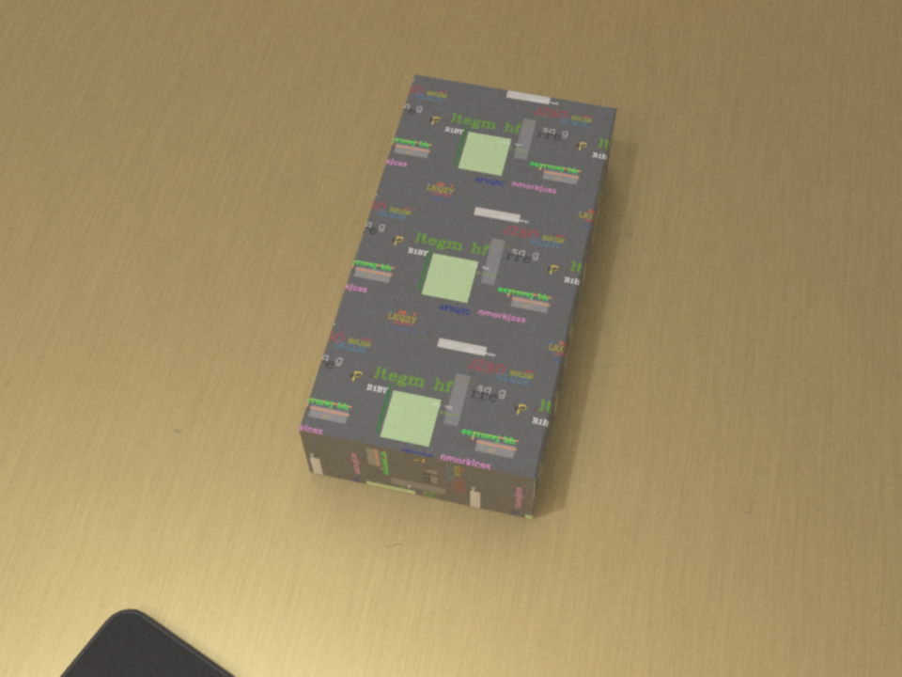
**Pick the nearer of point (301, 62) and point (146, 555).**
That would be point (146, 555).

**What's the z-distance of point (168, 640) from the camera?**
Roughly 463 millimetres from the viewpoint.

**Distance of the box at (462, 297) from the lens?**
I'd say 498 millimetres.

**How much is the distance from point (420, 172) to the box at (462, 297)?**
I get 63 millimetres.

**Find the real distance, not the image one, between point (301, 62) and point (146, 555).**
About 250 millimetres.

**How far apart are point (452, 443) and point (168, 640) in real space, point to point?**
About 124 millimetres apart.

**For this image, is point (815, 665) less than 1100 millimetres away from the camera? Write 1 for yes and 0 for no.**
1

